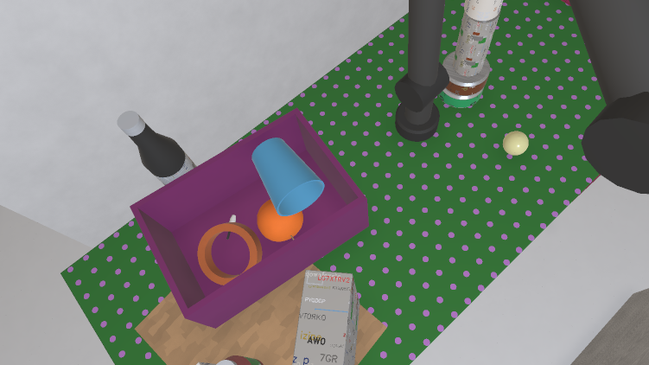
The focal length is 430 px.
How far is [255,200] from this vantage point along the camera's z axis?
0.780 m

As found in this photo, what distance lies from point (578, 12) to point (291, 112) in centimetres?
49.3

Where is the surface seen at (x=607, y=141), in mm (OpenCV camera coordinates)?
(174, -25, 257)

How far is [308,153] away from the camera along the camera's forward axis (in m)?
0.808

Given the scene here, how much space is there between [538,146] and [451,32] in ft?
1.009

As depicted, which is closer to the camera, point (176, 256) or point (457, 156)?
point (176, 256)

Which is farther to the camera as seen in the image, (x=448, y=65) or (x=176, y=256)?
(x=448, y=65)

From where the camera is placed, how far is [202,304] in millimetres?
592

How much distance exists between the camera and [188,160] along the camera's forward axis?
2.348 ft

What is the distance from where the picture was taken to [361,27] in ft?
3.754

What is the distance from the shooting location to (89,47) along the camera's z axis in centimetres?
70.8

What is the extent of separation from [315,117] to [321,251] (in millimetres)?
281

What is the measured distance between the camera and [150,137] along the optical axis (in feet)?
2.063

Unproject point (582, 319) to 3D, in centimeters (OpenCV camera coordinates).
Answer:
(84.9, 45.0, 135.8)

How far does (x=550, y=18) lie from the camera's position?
0.883m

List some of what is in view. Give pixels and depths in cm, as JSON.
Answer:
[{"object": "can", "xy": [473, 45], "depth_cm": 68.8}, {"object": "ball", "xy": [515, 143], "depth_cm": 72.8}, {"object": "cup", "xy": [286, 177], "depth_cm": 63.1}]

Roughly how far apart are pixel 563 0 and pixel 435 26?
515mm
